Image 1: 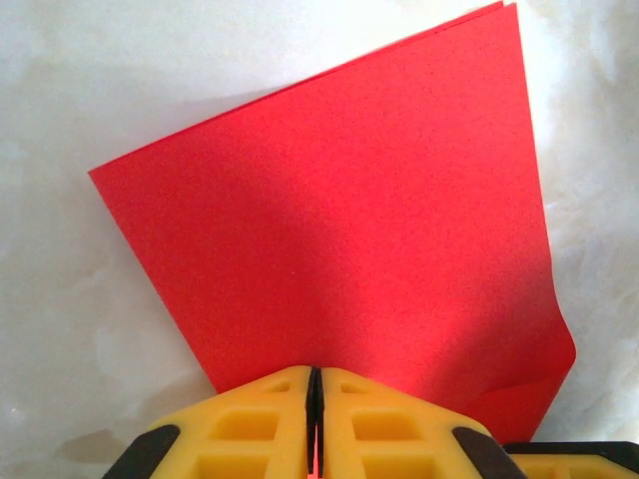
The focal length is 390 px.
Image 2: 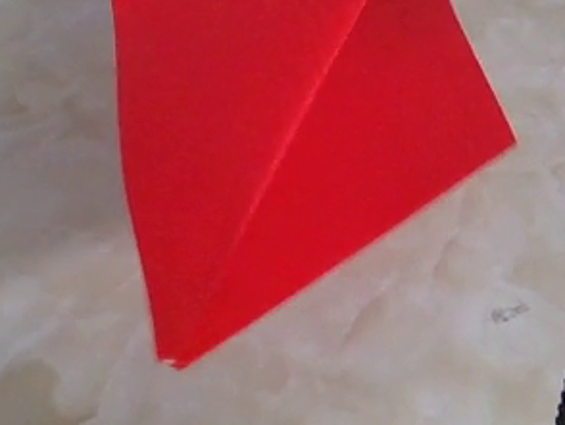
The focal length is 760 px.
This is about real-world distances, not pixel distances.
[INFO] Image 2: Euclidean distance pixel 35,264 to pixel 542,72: 21.7 cm
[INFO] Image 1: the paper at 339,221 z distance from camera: 8.6 cm
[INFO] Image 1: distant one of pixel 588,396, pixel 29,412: pixel 588,396
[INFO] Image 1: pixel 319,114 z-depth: 7.8 cm
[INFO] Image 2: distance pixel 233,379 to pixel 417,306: 6.7 cm
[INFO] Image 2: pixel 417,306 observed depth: 25.9 cm
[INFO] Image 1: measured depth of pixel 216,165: 7.3 cm
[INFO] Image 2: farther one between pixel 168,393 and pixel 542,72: pixel 542,72
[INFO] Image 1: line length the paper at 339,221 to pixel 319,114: 2.3 cm
